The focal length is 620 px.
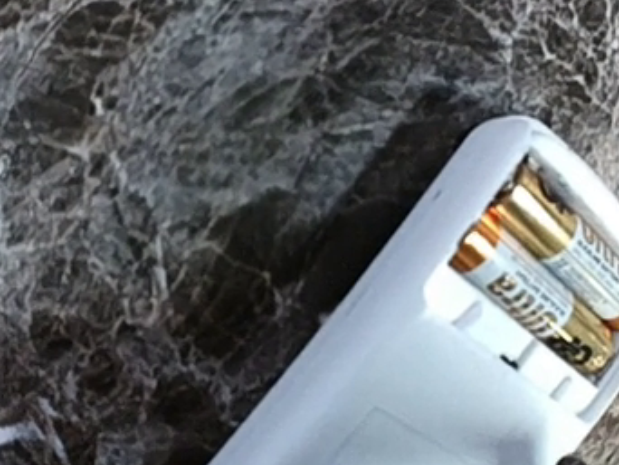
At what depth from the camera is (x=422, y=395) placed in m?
0.090

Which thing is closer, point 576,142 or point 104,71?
point 104,71

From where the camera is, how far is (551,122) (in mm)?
105

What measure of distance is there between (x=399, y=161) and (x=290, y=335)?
0.033 metres

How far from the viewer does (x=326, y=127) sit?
95 millimetres

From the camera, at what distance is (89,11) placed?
3.20 inches

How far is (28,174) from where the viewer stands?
3.34 inches

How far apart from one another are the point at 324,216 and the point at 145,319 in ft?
0.107

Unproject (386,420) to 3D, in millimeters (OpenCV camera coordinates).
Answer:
(11, 28, 89)

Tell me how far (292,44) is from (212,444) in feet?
0.223

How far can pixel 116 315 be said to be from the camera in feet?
0.307

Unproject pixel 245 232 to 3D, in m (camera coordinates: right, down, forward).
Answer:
(-0.010, 0.000, 0.095)

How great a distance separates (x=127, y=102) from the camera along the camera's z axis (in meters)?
0.086

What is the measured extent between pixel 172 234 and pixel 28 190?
23 mm

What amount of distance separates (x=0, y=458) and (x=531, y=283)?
0.308 feet

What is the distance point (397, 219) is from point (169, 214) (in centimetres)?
3.7

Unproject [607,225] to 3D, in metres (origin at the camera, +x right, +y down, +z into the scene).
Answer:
(0.050, 0.000, 0.097)

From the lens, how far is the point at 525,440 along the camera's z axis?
9.9 cm

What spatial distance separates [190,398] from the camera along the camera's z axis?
0.100m
